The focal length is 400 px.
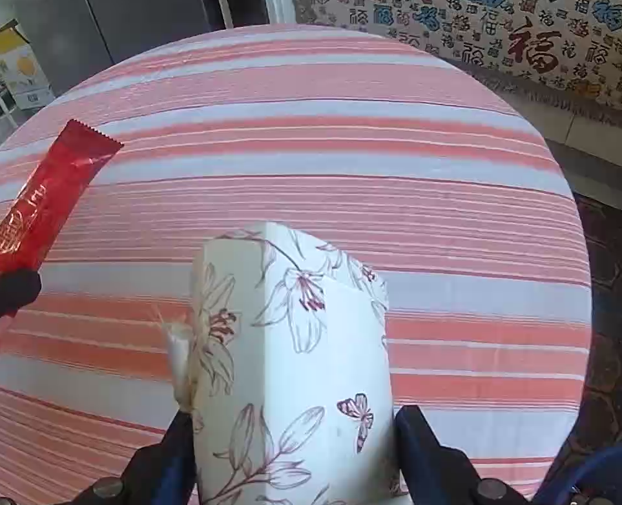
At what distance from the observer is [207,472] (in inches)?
3.10

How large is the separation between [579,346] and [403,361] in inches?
4.18

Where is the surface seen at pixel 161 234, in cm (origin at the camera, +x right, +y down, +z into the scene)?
(-10.0, -1.4, 25.2)

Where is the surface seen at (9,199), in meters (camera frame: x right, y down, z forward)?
(-0.305, -0.065, 0.318)

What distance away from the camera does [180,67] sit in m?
0.412

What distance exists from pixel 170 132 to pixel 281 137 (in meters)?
0.107

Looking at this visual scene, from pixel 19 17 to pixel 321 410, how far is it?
1.474m

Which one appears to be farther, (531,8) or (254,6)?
(254,6)

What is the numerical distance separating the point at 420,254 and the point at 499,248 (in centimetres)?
5.2

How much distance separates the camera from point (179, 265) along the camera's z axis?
234mm

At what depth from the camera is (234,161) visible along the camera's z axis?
0.288 metres

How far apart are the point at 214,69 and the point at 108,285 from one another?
27.5cm

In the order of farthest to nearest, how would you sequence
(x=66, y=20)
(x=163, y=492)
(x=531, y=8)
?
1. (x=66, y=20)
2. (x=531, y=8)
3. (x=163, y=492)

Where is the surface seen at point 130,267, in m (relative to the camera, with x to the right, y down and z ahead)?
(-0.116, 0.008, 0.239)

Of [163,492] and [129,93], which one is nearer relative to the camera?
[163,492]

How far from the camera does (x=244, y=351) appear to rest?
0.088 meters

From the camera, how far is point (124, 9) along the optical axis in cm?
78.0

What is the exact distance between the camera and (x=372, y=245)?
22.9cm

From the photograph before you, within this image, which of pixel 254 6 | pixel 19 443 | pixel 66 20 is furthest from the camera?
pixel 66 20

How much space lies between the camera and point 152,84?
0.397 meters

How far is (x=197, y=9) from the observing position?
0.749 m

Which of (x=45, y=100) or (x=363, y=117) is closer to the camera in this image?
(x=363, y=117)

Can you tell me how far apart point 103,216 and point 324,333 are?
9.52 inches
